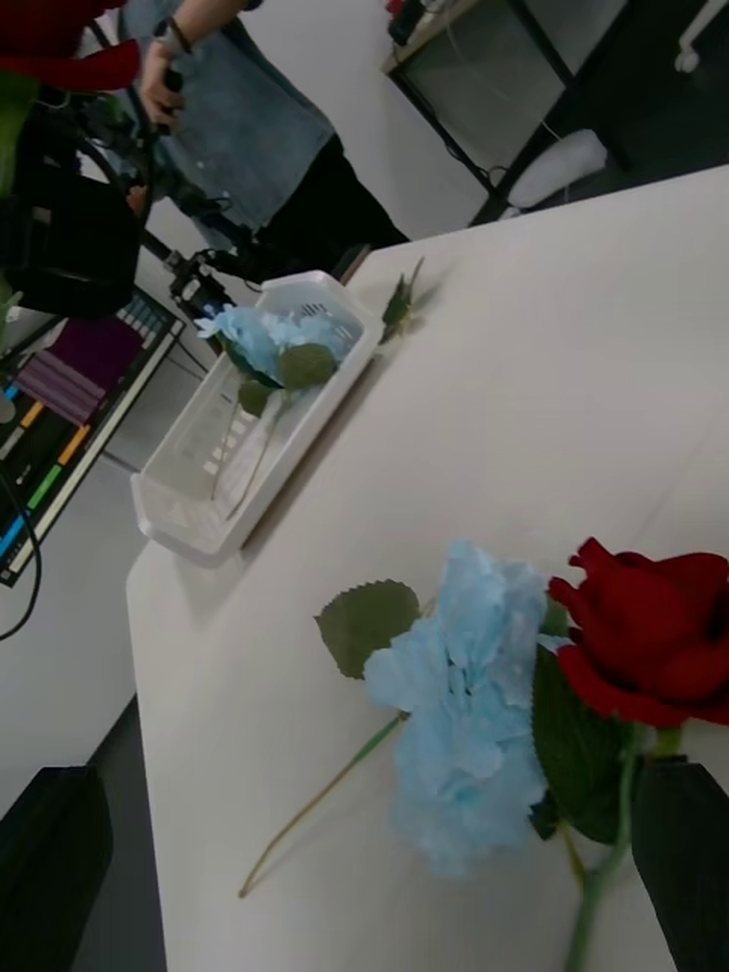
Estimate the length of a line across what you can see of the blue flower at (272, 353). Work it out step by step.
True size ≈ 8.5 cm
Edges: (270, 378), (277, 314)
Size in the image = √((277 − 270)² + (378 − 314)²) = 64 px
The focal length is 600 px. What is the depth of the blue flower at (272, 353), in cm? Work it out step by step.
Depth = focal length × true size ÷ size in the image = 600 × 8.5 ÷ 64 = 79.7 cm
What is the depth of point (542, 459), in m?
0.42
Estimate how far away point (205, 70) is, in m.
1.36
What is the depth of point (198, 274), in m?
1.18
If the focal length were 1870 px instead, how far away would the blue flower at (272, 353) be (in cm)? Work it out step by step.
Depth = focal length × true size ÷ size in the image = 1870 × 8.5 ÷ 64 = 248.4 cm
